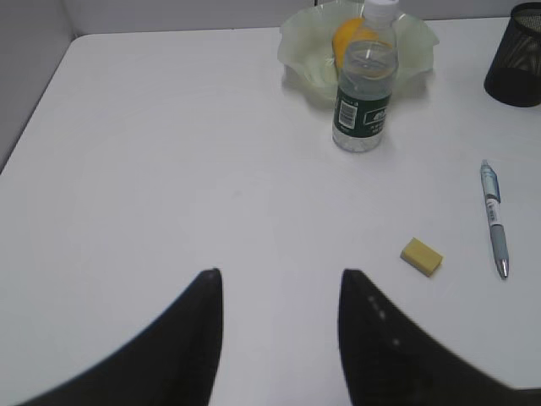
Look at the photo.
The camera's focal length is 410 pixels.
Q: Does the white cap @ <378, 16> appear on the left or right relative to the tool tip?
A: Right
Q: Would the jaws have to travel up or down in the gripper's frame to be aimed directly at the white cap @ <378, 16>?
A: Up
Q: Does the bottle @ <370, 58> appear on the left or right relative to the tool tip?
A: Right
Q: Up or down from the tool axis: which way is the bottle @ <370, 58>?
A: Up
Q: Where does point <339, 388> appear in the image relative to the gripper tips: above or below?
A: Below
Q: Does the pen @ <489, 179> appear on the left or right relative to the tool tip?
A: Right
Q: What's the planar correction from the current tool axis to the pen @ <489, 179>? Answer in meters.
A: 0.228 meters right and 0.076 meters down
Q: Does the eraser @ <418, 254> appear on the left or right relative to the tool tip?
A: Right
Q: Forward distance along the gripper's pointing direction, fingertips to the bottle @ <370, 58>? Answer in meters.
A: 0.331 meters
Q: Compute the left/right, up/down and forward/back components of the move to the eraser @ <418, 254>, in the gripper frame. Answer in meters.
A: 0.133 meters right, 0.120 meters down and 0.242 meters forward
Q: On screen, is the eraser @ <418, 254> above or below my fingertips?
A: Above
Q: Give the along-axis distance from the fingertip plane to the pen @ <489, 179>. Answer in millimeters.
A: 323 millimeters
